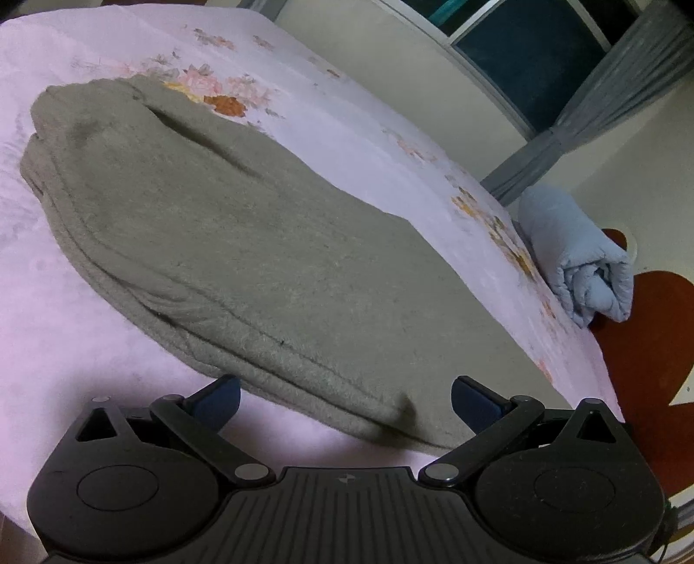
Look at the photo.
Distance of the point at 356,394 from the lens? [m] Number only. 0.177
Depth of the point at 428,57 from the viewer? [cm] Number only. 134.8
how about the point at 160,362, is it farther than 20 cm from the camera Nope
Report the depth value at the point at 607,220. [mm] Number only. 1367
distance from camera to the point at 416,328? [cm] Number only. 26.0
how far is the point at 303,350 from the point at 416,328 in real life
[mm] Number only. 120
